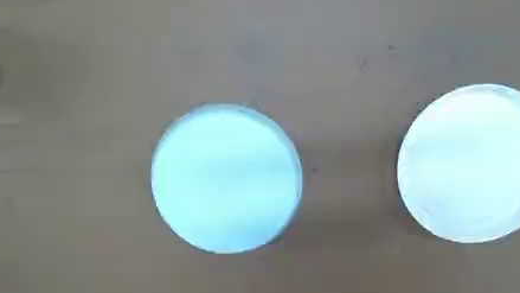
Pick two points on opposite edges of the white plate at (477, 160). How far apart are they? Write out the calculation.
Actual size ~ 18.1 cm
Opposite edges: (477, 84), (477, 242)
Apparent size = 242 - 84 = 158 px
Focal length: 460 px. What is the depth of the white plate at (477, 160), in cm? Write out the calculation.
Distance from the camera = focal length * actual size / apparent size = 460 * 18.1 / 158 = 52.7 cm
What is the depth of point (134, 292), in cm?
59.3
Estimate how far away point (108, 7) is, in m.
0.504
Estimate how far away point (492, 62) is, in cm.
51.0
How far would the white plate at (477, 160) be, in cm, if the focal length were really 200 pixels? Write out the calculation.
Distance from the camera = focal length * actual size / apparent size = 200 * 18.1 / 158 = 22.9 cm
